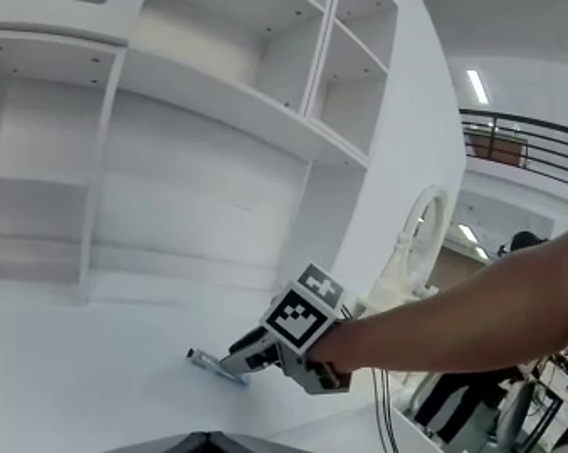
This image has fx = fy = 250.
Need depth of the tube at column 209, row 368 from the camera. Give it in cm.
~35.2 cm.
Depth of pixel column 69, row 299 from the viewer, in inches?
~15.1 in.
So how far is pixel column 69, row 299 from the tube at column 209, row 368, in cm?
~33.6 cm.
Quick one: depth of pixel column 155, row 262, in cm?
~68.9 cm.
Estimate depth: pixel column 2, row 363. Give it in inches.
~6.5 in.
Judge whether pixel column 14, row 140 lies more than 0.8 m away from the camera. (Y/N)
N.
